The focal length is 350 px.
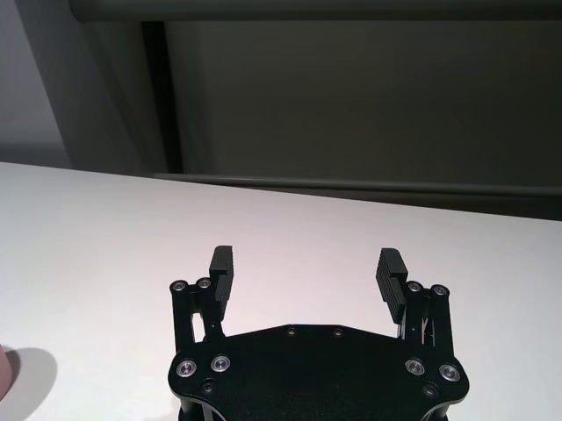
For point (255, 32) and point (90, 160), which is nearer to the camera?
point (90, 160)

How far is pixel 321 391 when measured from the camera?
9.5 centimetres

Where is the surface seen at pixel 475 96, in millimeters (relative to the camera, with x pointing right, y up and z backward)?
(452, 278, -804)

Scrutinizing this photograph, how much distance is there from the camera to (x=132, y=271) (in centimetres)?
33.0

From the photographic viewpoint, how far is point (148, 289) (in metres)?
0.31

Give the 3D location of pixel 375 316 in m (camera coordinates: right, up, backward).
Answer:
(0.075, -0.083, -0.281)

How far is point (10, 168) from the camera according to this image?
0.55 m

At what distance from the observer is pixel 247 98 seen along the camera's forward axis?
2.845 ft

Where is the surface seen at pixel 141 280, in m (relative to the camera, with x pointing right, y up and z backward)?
(-0.131, -0.061, -0.320)

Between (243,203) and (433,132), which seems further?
(433,132)

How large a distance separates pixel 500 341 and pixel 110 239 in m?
0.38

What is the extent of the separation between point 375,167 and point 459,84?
0.27 metres

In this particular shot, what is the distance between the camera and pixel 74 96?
617 mm

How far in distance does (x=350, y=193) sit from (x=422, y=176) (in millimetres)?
245

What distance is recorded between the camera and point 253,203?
443 millimetres

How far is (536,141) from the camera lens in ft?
2.77

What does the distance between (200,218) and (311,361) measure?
32.8 cm

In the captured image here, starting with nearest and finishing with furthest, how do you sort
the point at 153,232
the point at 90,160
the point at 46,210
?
the point at 153,232, the point at 46,210, the point at 90,160

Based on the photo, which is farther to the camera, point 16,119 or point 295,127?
point 295,127

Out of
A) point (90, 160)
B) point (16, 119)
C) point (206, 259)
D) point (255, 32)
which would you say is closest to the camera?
point (206, 259)

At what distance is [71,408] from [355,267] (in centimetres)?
24.6

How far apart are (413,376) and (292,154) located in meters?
0.85

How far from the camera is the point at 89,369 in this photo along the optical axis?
0.24 metres
